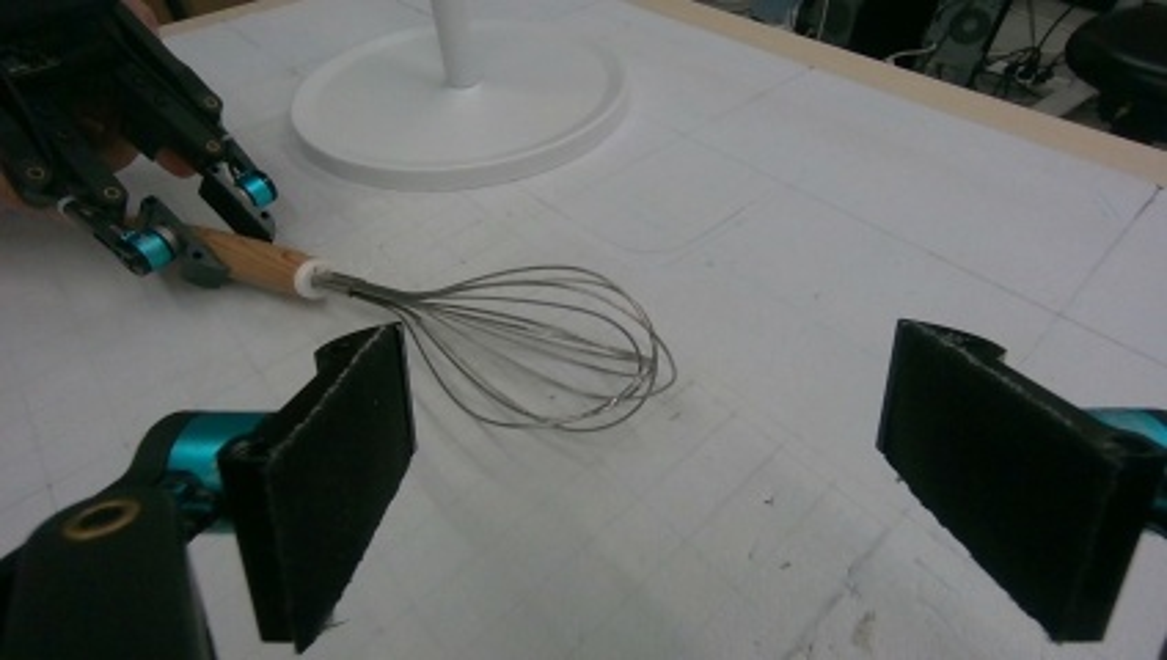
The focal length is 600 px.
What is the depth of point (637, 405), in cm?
21.3
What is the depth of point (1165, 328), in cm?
22.9
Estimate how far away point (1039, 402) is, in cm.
7.0
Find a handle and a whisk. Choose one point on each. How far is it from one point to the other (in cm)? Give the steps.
Handle: pixel (268, 268), depth ≈ 24.7 cm
Whisk: pixel (538, 339), depth ≈ 23.7 cm
Offset across the image ≈ 11.6 cm
Depth offset = 24.7 − 23.7 = 1.0 cm
Straight-line distance = √(offset across the image² + depth offset²) = √(11.6² + 1.0²) = 11.6 cm
